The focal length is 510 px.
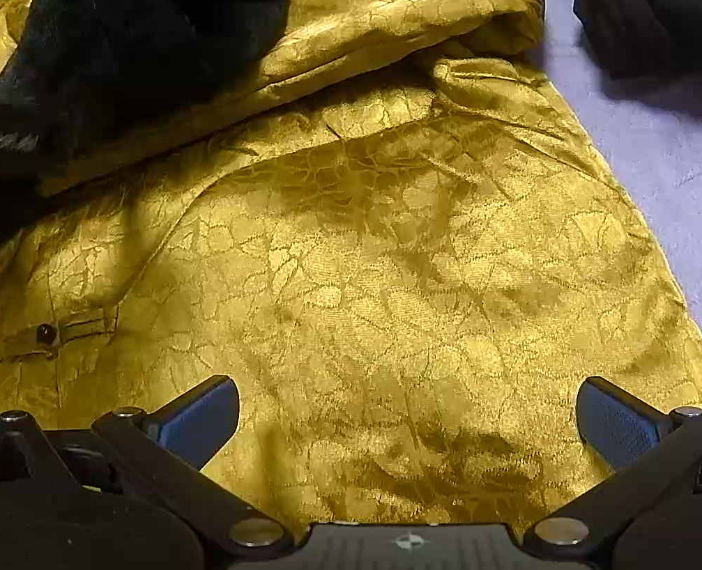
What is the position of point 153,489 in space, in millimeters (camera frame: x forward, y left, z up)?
(70, 30, -30)

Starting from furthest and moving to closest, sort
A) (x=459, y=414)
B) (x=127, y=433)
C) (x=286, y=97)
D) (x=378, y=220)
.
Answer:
(x=286, y=97)
(x=378, y=220)
(x=459, y=414)
(x=127, y=433)

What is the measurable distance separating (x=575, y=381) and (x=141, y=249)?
0.178 m

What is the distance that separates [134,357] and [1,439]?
0.126m

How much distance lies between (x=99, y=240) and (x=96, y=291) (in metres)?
0.024

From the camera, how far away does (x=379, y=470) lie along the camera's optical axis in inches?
6.29

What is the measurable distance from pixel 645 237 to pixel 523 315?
0.198 feet

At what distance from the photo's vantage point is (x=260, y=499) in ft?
0.553

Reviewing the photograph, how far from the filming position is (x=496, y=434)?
15.2 cm

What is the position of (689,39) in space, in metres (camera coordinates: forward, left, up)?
(0.171, -0.143, 0.105)

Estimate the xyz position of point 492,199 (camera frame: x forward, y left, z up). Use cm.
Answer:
(18.6, -5.2, 3.1)

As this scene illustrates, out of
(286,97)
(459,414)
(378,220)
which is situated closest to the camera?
(459,414)

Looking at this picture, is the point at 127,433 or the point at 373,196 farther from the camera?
the point at 373,196

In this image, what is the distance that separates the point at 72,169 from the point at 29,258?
0.167 ft

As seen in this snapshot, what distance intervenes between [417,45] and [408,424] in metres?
0.159

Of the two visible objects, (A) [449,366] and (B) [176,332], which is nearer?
(A) [449,366]

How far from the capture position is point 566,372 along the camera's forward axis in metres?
0.156

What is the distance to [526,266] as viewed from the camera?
173 mm

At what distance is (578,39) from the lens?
0.232m

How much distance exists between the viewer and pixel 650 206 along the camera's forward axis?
0.192m

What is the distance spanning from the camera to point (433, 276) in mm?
176

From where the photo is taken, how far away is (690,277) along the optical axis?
0.175 m

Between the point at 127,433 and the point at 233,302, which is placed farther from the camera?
the point at 233,302
